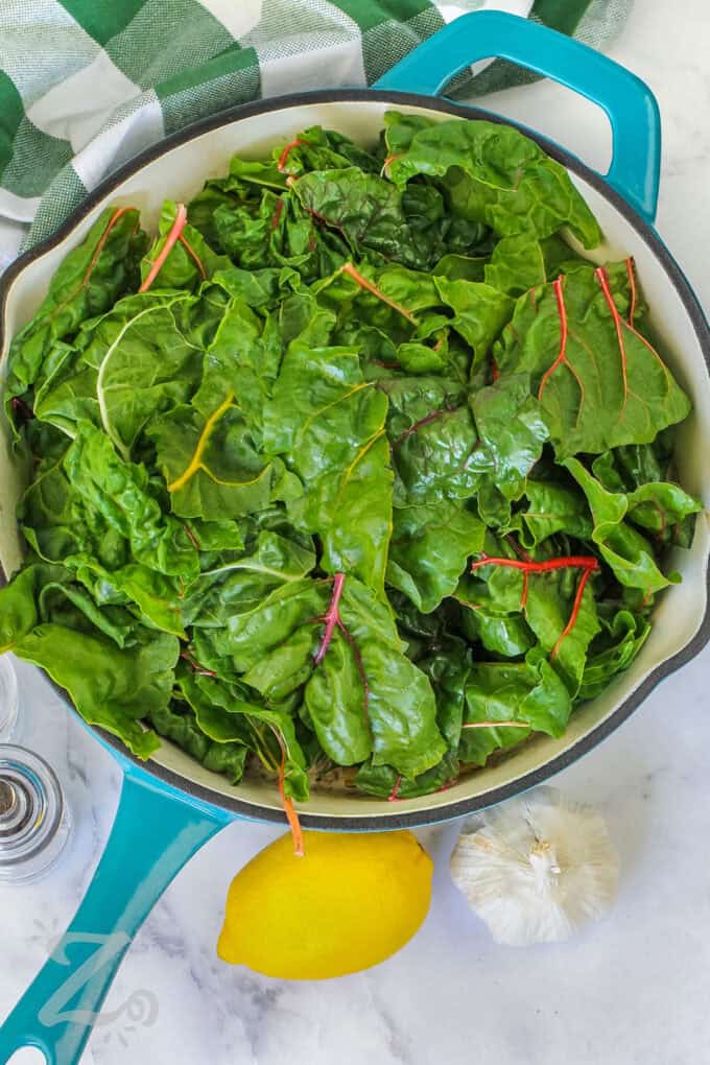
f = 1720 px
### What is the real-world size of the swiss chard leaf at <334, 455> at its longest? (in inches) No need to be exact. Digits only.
4

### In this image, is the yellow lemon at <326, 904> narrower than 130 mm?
yes

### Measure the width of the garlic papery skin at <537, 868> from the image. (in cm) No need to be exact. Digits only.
6

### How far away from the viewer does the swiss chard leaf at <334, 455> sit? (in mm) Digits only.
631

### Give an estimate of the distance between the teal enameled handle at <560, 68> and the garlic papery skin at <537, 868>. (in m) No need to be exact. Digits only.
0.33

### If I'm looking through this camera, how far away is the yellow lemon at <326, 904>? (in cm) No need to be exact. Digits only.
70

